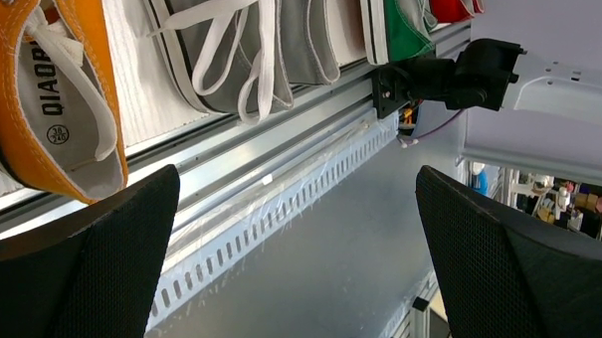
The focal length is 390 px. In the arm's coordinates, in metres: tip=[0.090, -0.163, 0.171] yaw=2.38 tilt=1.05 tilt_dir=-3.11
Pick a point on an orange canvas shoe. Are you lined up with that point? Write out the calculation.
Orange canvas shoe: pixel (51, 98)
Where the gripper would land if it went straight down: (100, 120)
Offset right in the picture ≈ -0.033 m
Offset up in the picture ≈ 0.019 m
Picture right, in the arm's axes = (cos(yaw), sin(yaw)) = (cos(2.38), sin(2.38)) = (-0.724, 0.690)
Picture up, in the arm's axes = (-sin(yaw), cos(yaw)) = (-0.690, -0.724)
Move = offset right × picture right + offset up × picture up = -0.033 × (-0.724, 0.690) + 0.019 × (-0.690, -0.724) = (0.011, -0.037) m
Goal = tip + move = (0.090, -0.163) + (0.011, -0.037) = (0.101, -0.200) m
Length of the move = √(0.011² + (-0.037)²) = 0.039 m
Lined up (within 0.02 m)? 0.039 ≥ 0.02, so no
